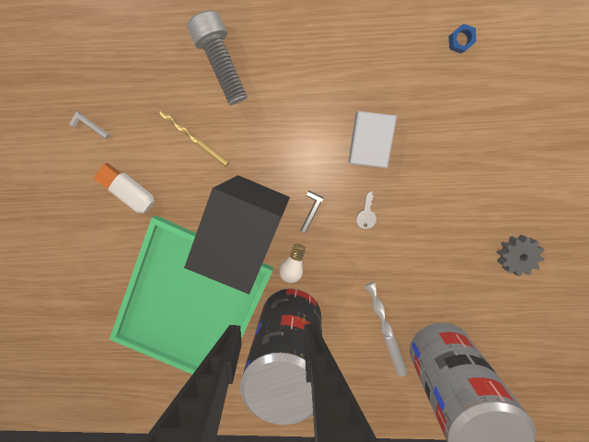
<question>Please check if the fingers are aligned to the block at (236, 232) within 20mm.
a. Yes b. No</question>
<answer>b</answer>
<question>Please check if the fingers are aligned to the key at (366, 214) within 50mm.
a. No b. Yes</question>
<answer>a</answer>
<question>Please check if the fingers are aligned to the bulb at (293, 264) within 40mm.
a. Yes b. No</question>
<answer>b</answer>
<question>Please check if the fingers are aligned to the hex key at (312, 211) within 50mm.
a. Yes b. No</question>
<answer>a</answer>
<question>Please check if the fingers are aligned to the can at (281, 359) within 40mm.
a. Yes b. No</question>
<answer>b</answer>
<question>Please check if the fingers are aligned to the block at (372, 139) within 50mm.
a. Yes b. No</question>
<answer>b</answer>
